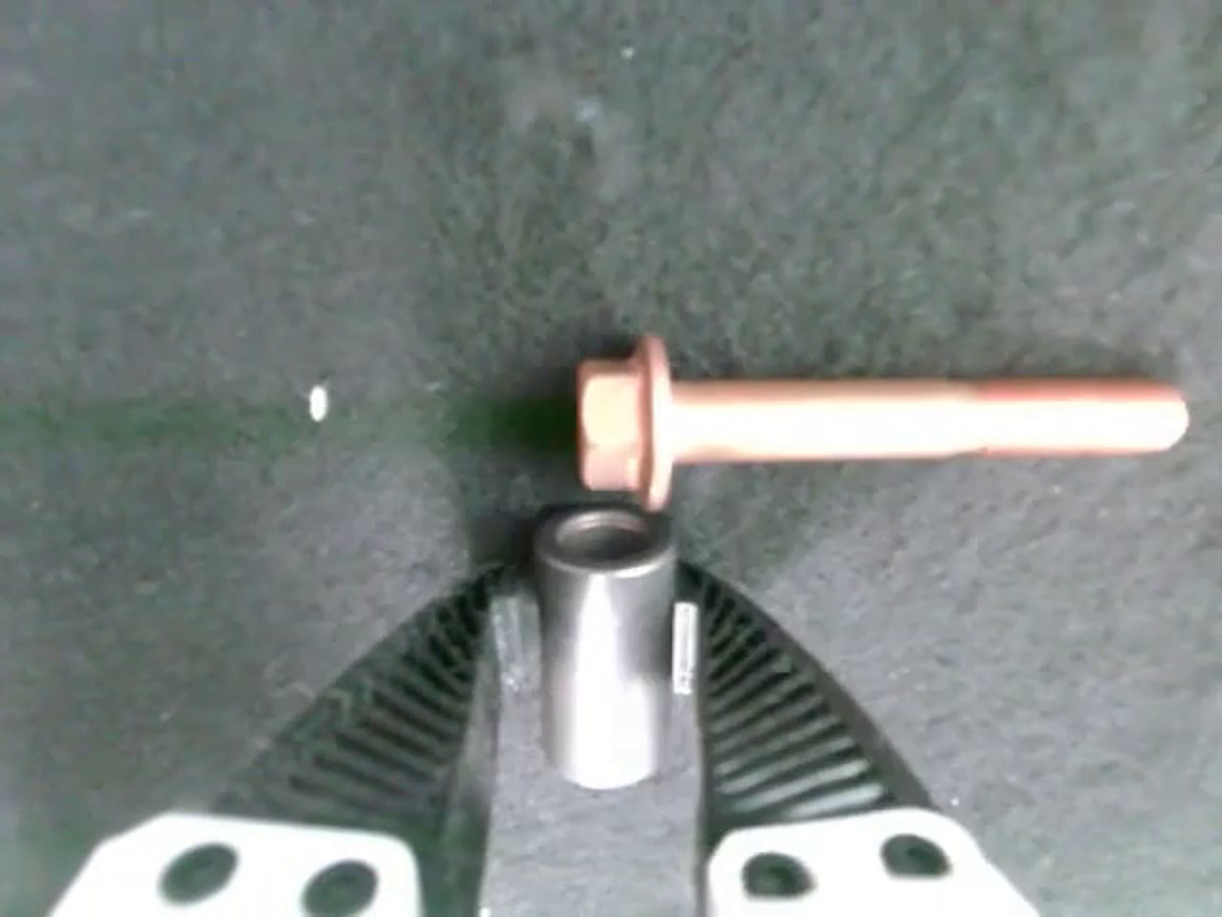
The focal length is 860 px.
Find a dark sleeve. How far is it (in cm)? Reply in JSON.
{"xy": [606, 669], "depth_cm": 12.1}
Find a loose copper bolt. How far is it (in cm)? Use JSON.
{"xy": [879, 419], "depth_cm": 12.5}
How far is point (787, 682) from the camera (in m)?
0.103
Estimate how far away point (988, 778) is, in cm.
16.5
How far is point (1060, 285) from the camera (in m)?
0.133
